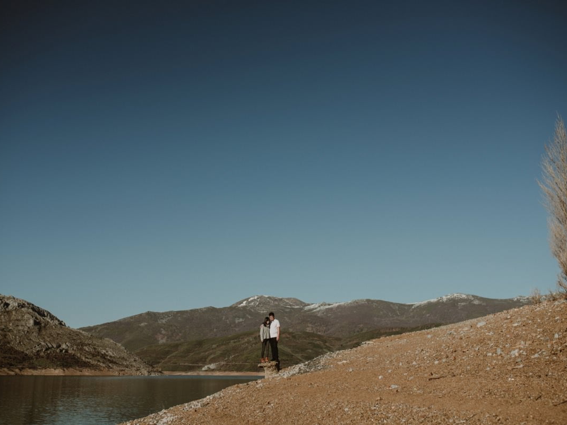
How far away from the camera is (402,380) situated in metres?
17.1

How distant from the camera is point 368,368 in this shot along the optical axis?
21.1 metres

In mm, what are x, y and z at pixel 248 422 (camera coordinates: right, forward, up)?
(-1473, 16945, -8670)

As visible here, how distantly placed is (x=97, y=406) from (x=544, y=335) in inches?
2734

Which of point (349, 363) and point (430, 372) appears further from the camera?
point (349, 363)

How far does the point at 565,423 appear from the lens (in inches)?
411

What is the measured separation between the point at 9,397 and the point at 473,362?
85.5 m

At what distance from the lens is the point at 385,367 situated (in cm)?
2013

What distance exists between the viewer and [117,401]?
74775mm

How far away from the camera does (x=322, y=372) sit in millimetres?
22473

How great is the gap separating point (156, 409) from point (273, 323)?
4610cm

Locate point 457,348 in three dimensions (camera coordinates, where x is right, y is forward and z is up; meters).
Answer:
(7.90, 18.93, -6.17)

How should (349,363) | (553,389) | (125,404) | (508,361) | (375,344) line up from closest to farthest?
(553,389)
(508,361)
(349,363)
(375,344)
(125,404)

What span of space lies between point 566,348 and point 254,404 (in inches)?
500

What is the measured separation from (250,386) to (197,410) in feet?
10.5

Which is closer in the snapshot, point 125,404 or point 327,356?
point 327,356

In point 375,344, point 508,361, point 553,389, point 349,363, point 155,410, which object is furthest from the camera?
point 155,410

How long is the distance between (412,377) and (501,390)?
4.18 meters

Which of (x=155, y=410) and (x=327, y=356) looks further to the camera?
(x=155, y=410)

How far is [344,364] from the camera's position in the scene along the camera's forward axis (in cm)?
2391

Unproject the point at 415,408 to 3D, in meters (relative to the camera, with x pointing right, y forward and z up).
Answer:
(4.29, 13.56, -6.39)

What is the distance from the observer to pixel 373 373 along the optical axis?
19.5 m

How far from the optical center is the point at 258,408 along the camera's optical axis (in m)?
18.2
